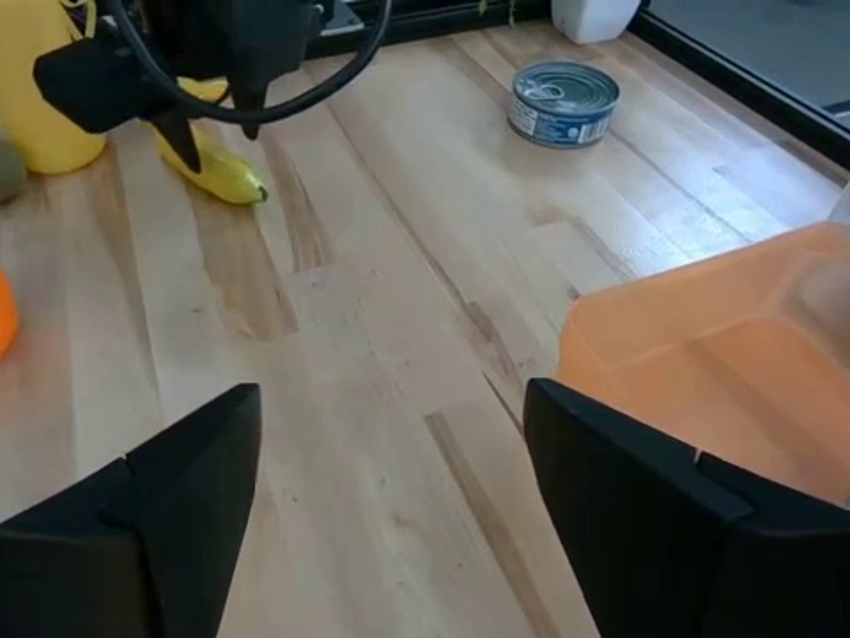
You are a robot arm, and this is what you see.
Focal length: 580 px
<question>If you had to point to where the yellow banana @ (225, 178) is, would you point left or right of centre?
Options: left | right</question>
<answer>left</answer>
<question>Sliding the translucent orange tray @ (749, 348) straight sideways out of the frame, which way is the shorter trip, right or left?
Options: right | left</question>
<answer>right</answer>
